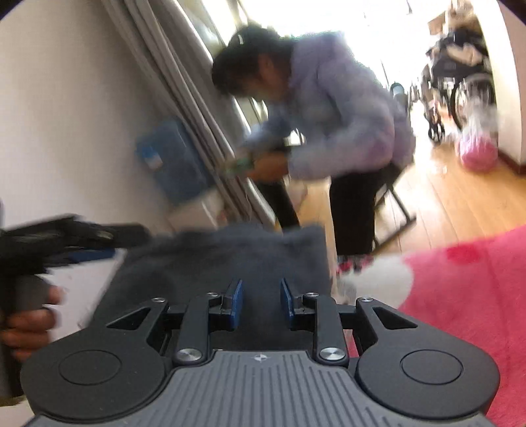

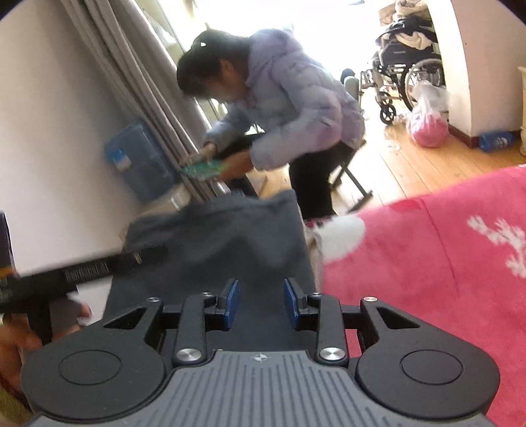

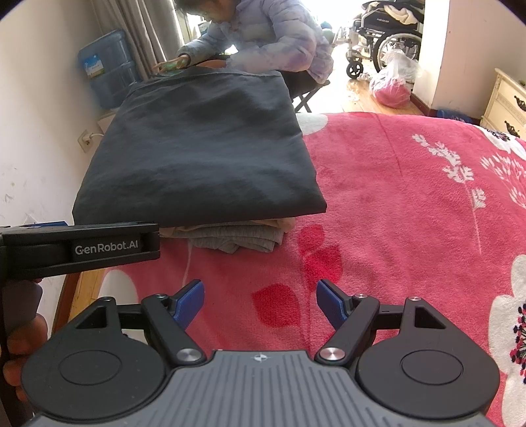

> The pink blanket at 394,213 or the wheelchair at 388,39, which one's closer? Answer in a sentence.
Looking at the wheelchair at 388,39 and the pink blanket at 394,213, the camera sits closer to the pink blanket.
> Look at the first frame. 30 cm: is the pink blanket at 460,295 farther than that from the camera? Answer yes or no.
No
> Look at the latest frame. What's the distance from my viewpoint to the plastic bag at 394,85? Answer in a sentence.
From where the picture was taken, the plastic bag at 394,85 is about 117 cm away.
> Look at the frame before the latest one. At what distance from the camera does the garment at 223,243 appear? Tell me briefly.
The garment at 223,243 is at a depth of 24 cm.
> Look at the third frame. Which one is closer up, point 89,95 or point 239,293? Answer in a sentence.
Looking at point 89,95 and point 239,293, the camera sits closer to point 239,293.
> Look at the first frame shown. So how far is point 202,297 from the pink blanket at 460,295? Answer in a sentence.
Measured point to point, point 202,297 and the pink blanket at 460,295 are 23 cm apart.
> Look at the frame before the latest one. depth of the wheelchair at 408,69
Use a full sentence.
The distance between the camera and the wheelchair at 408,69 comes out to 114 cm.
